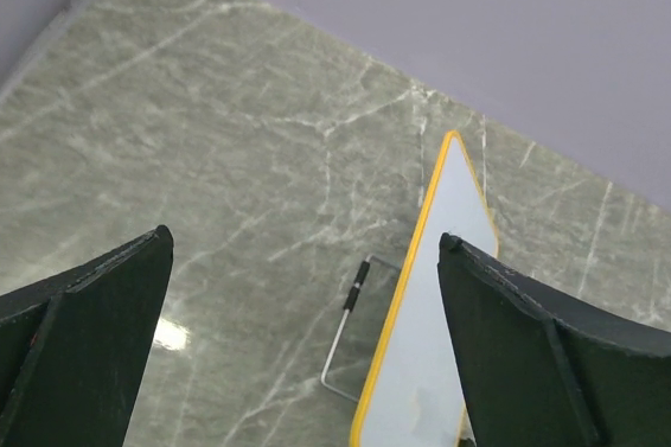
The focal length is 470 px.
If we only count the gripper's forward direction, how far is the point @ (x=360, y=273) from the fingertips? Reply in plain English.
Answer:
Roughly 0.177 m.
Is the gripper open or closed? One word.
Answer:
Open
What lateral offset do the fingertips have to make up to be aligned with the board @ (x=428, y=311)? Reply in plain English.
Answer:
I'd say 0.094 m right.
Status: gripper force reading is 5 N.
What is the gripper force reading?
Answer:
5 N
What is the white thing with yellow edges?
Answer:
It looks like a small whiteboard with a yellow frame.
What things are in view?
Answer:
A white board with yellow edges, a thin metal wire stand with a black grip, and two dark gripper fingers over a grey marbled surface.
